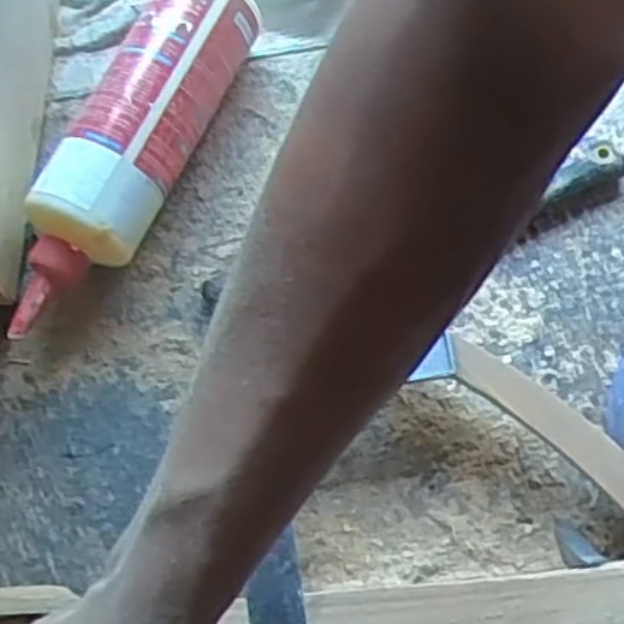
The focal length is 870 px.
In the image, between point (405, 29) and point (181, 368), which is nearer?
point (405, 29)

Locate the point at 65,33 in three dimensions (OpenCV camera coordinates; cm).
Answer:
(-16.1, -18.3, 58.5)

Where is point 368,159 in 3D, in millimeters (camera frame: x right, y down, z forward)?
(16, -43, 244)

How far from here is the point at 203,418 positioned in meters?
0.284

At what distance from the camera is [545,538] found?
47.1 centimetres

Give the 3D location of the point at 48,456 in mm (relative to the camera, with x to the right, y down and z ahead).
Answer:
(-148, 82, 497)

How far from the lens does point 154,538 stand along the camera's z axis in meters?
0.288

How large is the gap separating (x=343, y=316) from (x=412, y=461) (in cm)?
24.5

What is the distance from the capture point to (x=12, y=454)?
497 millimetres

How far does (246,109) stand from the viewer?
0.565m

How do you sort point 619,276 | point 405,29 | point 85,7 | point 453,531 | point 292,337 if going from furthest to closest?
point 85,7 → point 619,276 → point 453,531 → point 292,337 → point 405,29

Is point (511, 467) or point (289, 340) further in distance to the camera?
point (511, 467)

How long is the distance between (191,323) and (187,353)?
1.8cm

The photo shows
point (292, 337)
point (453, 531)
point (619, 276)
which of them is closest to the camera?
point (292, 337)

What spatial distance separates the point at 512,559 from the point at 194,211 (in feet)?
0.911

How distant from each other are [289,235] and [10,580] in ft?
1.036

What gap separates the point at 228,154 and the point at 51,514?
240 millimetres

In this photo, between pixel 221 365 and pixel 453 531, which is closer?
pixel 221 365

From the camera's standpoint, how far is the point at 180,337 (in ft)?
1.694

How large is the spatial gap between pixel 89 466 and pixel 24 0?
0.282 meters

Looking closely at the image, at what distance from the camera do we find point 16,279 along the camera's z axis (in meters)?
0.518

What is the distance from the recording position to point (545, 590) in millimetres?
423

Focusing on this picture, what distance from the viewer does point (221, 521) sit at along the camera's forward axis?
0.920 ft
